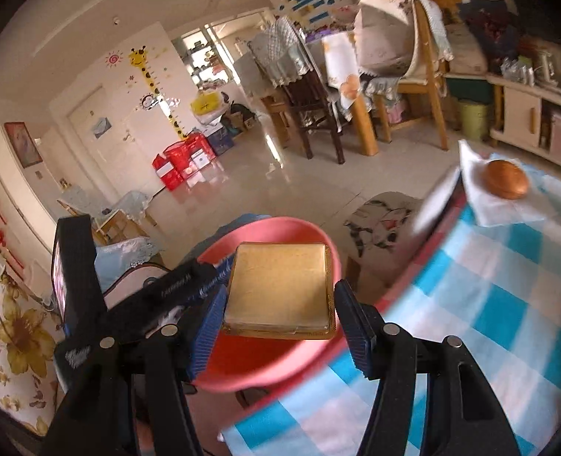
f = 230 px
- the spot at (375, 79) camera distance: 104.6 centimetres.
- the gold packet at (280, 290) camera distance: 12.0 centimetres.
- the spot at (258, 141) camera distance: 251.0 centimetres.
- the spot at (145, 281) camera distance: 59.5 centimetres.
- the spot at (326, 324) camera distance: 10.7 centimetres.
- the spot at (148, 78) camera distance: 216.1 centimetres.
